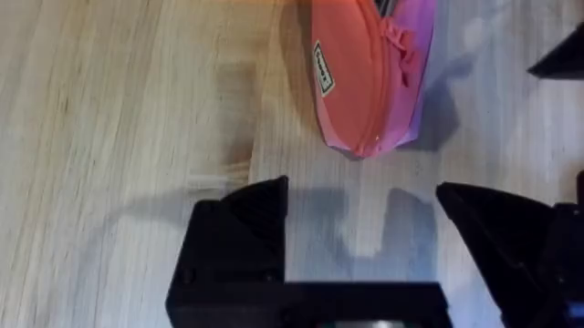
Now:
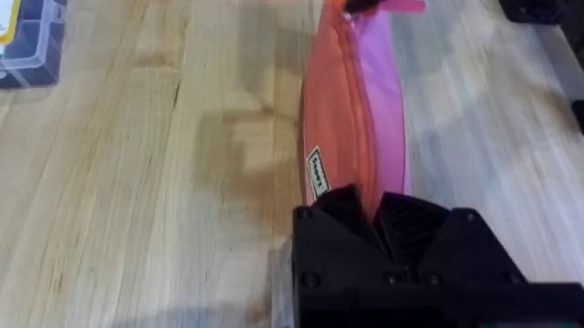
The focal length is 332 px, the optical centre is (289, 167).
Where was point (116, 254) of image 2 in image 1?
[113, 91]
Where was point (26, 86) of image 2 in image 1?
out of view
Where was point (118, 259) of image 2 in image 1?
[115, 96]
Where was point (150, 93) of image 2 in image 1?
out of view
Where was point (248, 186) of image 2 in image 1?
[243, 45]
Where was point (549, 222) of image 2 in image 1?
[529, 121]
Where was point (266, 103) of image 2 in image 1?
out of view
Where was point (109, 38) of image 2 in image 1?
out of view
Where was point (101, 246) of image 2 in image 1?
[100, 82]
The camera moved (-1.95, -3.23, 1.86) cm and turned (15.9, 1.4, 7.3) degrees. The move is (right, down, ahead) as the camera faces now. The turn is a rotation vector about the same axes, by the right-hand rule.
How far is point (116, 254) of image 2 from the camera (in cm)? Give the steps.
Match in image 1: (113, 91)
Lens distortion: small
Corrected for the turn = (113, 91) rotated by (-15.9, -1.4, -7.3) degrees = (103, 207)
Disparity in y = 207 - 254 = -47 px
Pixels from centre = 207 - 167 = 40 px
Depth = (focal length * move down - pixels from centre * move ahead) / disparity = (332 * (-3.23) - 40 * 1.86) / (-47) = (-1072.36 - 74.4) / (-47) = -1146.76 / (-47) = 24.4 cm
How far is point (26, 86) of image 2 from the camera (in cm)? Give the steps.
Match in image 1: out of view, so can't triangulate
Depth: about 29.9 cm
